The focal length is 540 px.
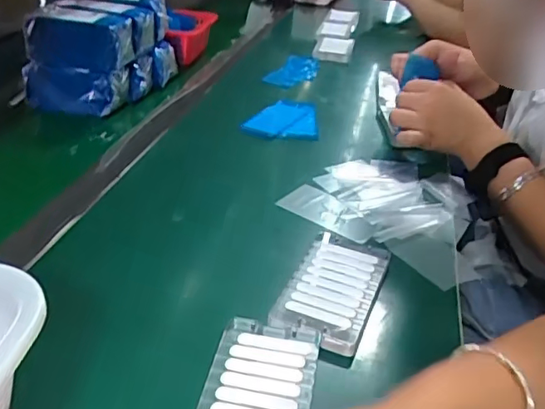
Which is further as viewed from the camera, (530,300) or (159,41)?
(159,41)

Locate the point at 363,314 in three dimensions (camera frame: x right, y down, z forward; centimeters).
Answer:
(6.8, 8.3, 40.8)

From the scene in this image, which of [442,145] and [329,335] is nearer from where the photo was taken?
[329,335]

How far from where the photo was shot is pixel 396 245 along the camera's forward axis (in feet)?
1.64

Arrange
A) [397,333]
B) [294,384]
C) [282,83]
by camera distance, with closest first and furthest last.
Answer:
[294,384]
[397,333]
[282,83]

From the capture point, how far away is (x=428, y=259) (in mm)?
488

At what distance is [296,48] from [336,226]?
0.79 meters

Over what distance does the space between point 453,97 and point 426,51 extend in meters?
0.10

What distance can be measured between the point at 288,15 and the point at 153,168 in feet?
2.41

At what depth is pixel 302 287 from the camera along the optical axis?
0.43m

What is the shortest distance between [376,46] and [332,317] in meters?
0.86

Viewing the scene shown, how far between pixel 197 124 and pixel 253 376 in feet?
1.42

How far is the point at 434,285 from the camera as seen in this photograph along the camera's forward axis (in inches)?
18.12

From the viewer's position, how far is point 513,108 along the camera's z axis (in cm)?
68.1

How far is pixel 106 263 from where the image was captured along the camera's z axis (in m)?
0.47

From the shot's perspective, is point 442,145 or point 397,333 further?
point 442,145

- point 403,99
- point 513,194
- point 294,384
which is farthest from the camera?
point 403,99

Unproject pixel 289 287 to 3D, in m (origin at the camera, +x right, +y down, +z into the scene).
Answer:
(0.013, 0.065, 0.429)

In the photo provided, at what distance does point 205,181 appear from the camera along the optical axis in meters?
0.61

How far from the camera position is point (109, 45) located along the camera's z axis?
66.5 cm

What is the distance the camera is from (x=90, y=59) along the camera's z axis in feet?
2.24

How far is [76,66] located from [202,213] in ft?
1.02

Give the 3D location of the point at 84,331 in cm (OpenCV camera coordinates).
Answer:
(-14.8, 10.0, 42.9)
